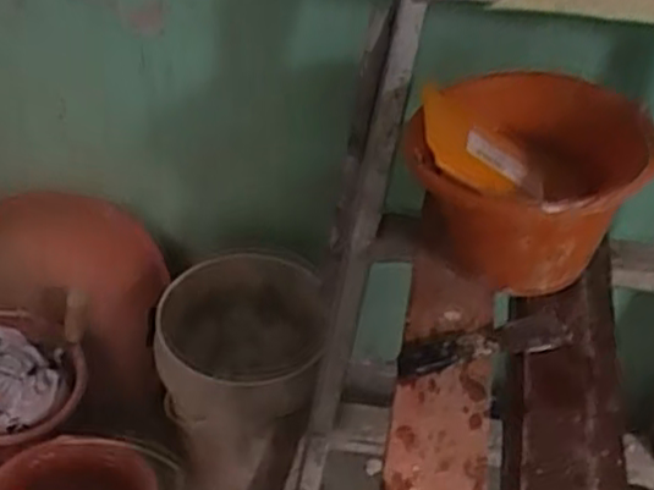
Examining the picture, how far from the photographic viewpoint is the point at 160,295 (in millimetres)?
1523

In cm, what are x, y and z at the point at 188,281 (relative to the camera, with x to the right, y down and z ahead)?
(-25.1, 6.7, 152.4)

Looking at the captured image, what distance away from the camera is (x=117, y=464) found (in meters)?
1.352

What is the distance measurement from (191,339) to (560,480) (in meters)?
0.956

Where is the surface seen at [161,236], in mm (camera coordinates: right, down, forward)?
(-377, -19, 1913)

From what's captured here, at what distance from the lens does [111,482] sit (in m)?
1.349

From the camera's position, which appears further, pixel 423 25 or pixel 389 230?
pixel 389 230

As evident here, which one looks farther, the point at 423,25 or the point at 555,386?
the point at 423,25

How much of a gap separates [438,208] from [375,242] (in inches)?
3.83

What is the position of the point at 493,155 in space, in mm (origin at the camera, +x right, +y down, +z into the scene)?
(174, -93, 899)

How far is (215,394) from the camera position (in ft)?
4.338

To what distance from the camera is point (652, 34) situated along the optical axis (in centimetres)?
116.6

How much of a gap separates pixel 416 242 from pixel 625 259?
26.7cm

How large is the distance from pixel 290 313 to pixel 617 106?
0.732 metres

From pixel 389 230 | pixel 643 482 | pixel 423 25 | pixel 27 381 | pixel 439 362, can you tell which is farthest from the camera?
pixel 27 381

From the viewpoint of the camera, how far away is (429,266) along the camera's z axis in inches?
39.60

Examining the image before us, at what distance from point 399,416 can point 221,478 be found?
0.715 m

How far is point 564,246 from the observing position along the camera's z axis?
869mm

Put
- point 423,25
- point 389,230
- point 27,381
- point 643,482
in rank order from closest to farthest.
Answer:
point 423,25, point 389,230, point 643,482, point 27,381

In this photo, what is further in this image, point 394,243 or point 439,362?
point 394,243

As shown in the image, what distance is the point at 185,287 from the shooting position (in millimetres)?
1540

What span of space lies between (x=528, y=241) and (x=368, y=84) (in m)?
0.311

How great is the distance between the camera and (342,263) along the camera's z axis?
1.187 m
